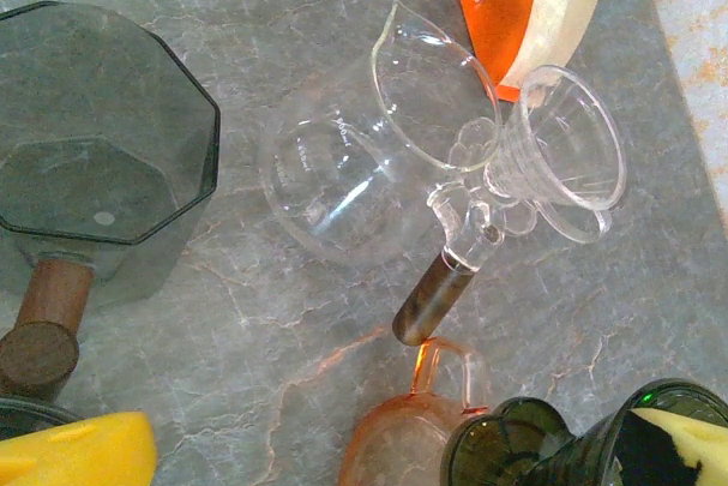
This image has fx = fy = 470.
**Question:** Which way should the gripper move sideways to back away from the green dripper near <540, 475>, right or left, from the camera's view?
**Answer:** Left.

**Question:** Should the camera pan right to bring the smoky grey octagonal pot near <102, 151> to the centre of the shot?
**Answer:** No.

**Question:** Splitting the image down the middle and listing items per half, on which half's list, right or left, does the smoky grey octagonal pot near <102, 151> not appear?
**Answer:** Right.

